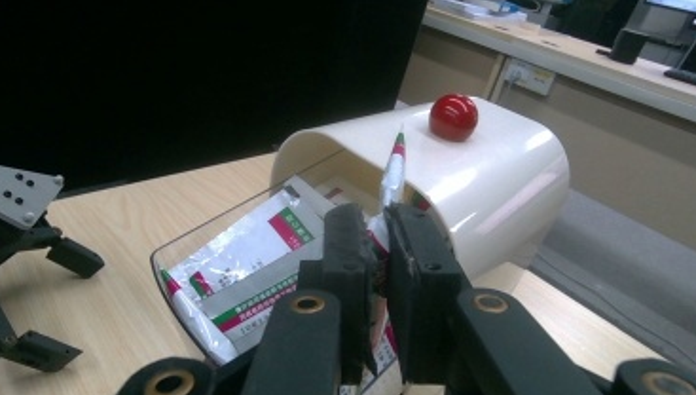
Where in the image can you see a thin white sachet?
(393, 168)

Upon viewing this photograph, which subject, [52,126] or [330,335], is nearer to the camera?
[330,335]

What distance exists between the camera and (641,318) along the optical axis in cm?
147.1

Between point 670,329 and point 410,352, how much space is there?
181.5 centimetres

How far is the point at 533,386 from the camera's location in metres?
0.052

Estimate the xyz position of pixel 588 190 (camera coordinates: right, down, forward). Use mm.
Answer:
(830, -22, 1443)

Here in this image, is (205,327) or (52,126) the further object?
(52,126)

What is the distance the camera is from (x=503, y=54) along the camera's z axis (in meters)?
1.500

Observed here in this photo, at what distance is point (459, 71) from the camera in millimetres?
1644

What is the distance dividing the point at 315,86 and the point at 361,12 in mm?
237

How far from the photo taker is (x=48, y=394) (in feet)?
0.887

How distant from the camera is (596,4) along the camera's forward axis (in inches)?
153.11

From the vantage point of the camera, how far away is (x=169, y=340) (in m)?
0.324

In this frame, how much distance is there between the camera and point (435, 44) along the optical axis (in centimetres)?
168.8

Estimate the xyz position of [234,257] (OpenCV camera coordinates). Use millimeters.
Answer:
(-58, 31, 209)

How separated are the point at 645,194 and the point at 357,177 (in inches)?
55.46

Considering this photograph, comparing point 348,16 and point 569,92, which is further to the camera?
point 569,92

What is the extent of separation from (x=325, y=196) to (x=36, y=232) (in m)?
0.243
